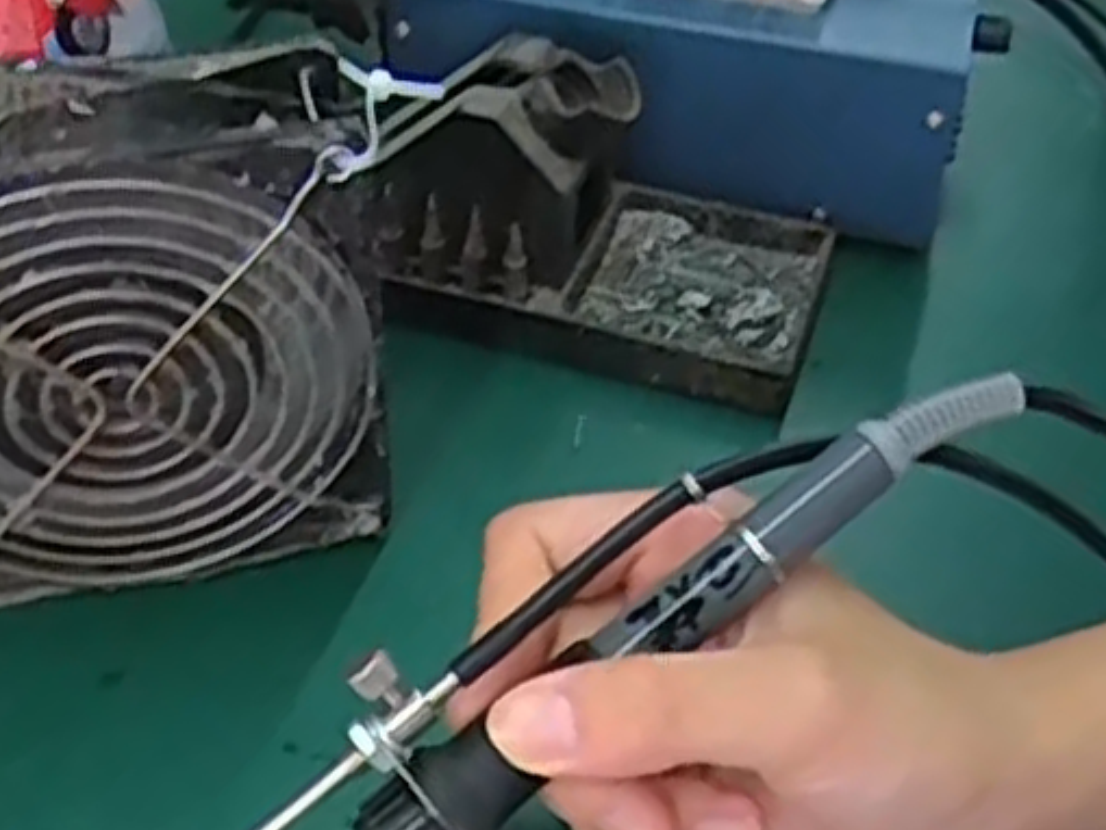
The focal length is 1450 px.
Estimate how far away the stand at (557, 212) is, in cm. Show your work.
Edges: (377, 170), (825, 287)
Physical size ≈ 13.6 cm
Size in the image = √((825 − 377)² + (287 − 170)²) = 463 px
Distance = focal length × physical size / size in the image = 1450 × 13.6 / 463 = 42.6 cm
